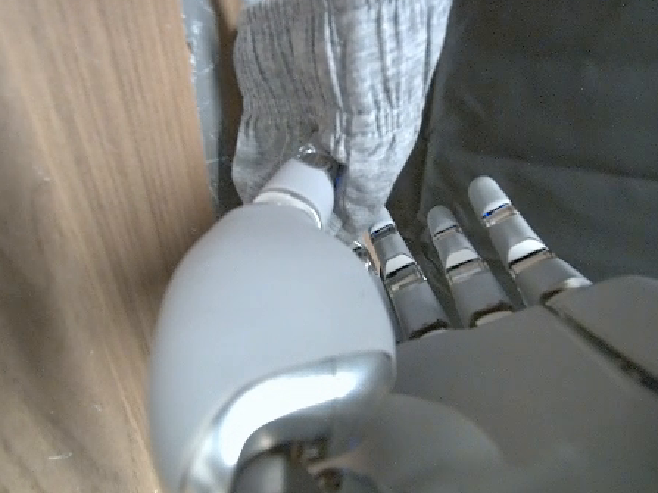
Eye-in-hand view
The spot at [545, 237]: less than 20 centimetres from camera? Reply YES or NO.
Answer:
NO
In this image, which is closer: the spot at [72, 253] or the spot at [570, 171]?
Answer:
the spot at [72, 253]
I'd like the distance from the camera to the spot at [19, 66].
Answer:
9.9 centimetres
